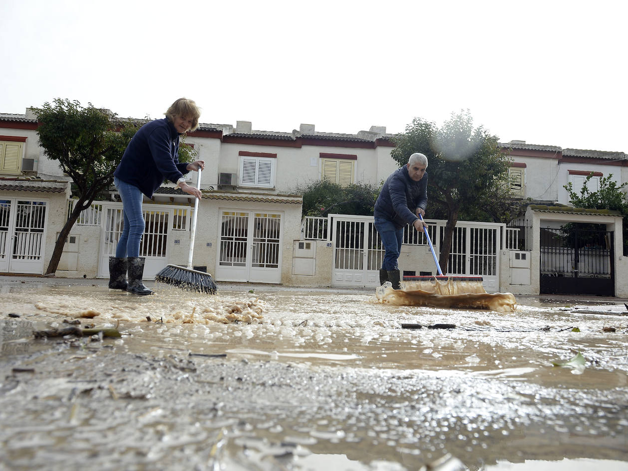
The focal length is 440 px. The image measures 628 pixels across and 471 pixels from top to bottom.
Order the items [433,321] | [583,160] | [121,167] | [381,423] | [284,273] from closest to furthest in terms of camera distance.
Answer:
[381,423] → [433,321] → [121,167] → [284,273] → [583,160]

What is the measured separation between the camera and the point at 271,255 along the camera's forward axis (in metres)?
14.2

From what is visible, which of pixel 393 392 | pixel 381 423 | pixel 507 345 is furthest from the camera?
pixel 507 345

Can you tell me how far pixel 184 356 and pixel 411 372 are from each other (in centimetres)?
74

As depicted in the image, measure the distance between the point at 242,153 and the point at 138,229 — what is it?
57.6ft

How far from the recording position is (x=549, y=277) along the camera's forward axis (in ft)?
48.4

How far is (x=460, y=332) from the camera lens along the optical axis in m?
2.51

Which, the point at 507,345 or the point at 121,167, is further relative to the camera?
the point at 121,167

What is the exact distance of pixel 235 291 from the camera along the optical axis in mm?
6612

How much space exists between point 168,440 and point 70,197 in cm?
1589

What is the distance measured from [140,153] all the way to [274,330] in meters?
2.91

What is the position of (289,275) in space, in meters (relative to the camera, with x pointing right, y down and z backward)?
(-0.77, 1.26, -13.79)

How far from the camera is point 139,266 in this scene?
439 cm

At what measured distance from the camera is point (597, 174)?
22.4 metres

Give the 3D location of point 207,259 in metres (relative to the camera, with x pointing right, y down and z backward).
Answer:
(-3.34, 0.75, -13.84)

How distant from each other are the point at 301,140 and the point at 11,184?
12142 mm

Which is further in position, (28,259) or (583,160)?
(583,160)

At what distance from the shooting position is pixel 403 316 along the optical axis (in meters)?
3.34

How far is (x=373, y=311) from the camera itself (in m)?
3.70

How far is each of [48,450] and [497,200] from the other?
58.9ft

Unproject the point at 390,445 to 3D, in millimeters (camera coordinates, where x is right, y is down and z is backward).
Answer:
(143, 393, -829)

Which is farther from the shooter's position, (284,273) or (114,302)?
(284,273)

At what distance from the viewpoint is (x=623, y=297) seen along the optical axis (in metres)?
14.6
